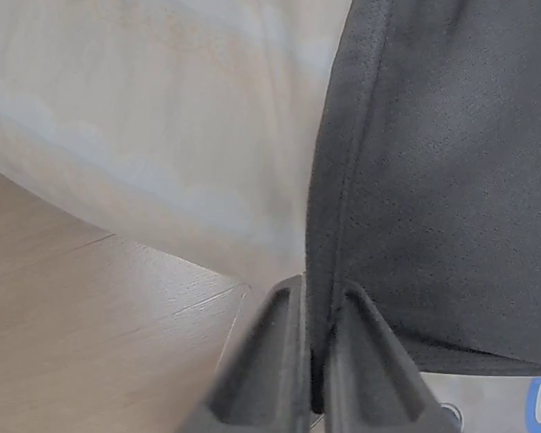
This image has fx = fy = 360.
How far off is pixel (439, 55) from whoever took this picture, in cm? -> ~13.8 cm
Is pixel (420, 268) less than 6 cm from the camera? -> no
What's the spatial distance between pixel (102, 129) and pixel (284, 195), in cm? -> ~7.5 cm
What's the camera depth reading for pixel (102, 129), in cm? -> ~13.3 cm
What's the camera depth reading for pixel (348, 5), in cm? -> ~13.6 cm
